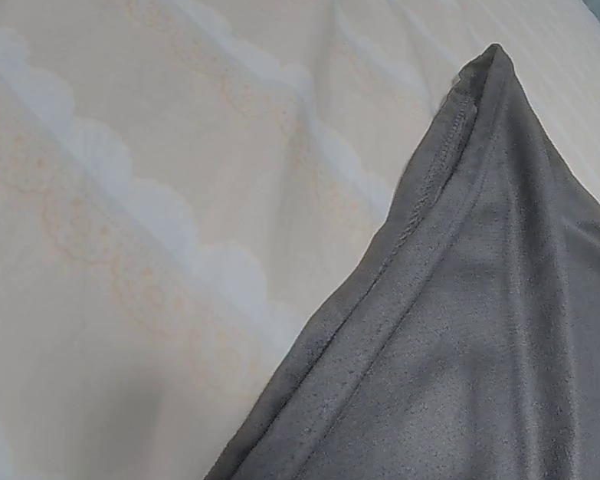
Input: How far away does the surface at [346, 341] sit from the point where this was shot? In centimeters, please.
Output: about 12 cm
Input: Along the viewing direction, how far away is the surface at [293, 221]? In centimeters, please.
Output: about 14 cm
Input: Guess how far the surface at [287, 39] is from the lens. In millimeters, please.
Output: about 181 mm
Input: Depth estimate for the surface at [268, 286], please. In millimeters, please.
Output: about 125 mm
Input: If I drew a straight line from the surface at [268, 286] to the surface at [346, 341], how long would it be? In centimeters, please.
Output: about 3 cm
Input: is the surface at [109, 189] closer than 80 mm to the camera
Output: no
